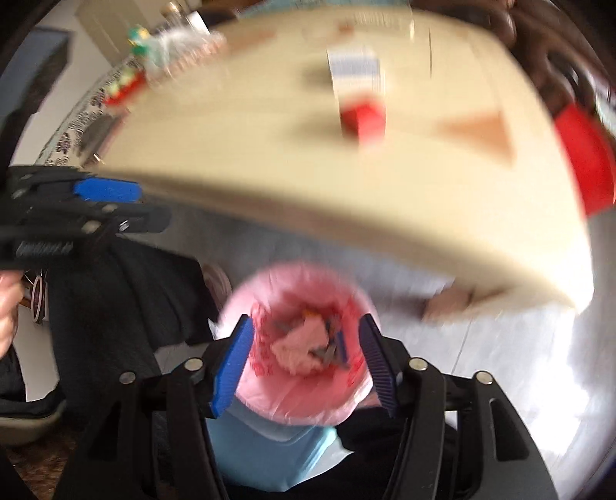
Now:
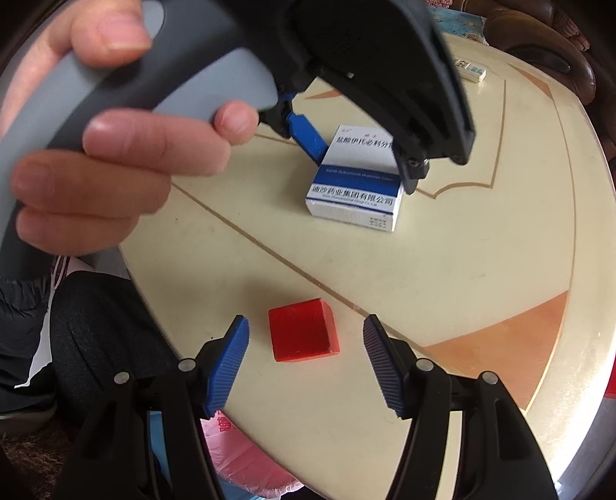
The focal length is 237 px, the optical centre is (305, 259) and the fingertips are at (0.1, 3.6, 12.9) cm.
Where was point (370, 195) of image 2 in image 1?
[366, 70]
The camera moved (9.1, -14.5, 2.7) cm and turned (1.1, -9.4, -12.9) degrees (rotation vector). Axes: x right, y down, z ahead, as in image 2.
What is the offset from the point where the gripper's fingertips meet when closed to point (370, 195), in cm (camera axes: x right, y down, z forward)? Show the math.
Same point in image 1: (366, 70)
Lens distortion: too large to triangulate
Depth: about 14.3 cm
Right of the camera: about 4.2 cm
Down from the camera: about -4.1 cm
From the fingertips = (right, down, depth) - fingertips = (4.2, -4.1, 14.3) - (0.1, 3.6, 12.9) = (4.1, -7.7, 1.4) cm
If I closed now, would that point be between the fingertips? no
